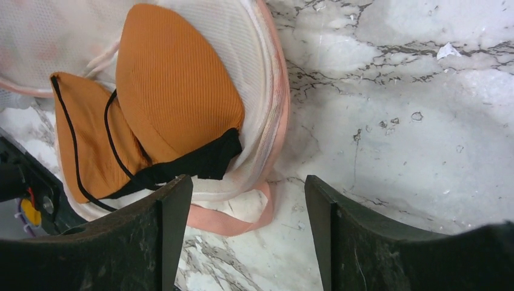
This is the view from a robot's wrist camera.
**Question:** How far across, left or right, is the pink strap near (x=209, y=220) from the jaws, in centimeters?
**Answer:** left: 4.0

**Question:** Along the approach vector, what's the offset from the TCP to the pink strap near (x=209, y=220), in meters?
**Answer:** 0.025

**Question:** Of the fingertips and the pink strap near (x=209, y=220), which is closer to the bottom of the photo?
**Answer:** the pink strap near (x=209, y=220)

